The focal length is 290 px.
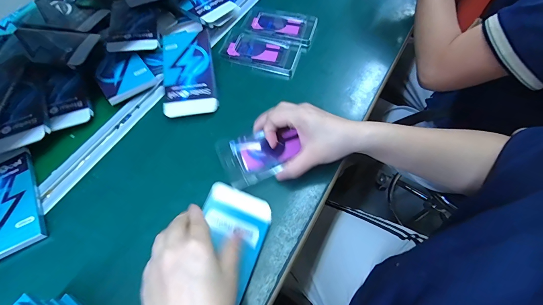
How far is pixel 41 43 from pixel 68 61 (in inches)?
2.67

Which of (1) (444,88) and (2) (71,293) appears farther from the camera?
(1) (444,88)

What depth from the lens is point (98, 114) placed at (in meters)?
0.434

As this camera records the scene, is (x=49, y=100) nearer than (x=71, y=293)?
No

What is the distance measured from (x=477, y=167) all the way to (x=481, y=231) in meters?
0.139

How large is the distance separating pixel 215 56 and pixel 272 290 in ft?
1.200

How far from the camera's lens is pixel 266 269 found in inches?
12.68

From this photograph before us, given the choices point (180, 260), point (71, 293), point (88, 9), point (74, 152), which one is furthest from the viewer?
point (88, 9)

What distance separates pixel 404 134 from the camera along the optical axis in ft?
1.153

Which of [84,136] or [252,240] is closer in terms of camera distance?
[252,240]

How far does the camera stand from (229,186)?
35.5 cm

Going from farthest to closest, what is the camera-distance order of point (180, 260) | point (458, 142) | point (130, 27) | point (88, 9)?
point (88, 9) > point (130, 27) > point (458, 142) > point (180, 260)

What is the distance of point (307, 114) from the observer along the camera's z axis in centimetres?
35.0

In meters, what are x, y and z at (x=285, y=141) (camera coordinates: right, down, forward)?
(0.020, -0.015, 0.400)

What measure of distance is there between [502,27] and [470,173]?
7.21 inches

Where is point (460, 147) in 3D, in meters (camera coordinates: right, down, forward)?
(0.230, -0.007, 0.353)

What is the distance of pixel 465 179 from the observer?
36.0 cm

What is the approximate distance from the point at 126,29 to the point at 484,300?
0.565m

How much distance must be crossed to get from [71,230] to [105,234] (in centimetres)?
4.3

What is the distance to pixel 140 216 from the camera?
1.165 feet

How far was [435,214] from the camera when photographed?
0.921 metres

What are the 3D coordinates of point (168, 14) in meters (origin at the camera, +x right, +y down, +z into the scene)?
(-0.190, -0.256, 0.534)

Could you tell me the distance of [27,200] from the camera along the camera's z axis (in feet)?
1.178
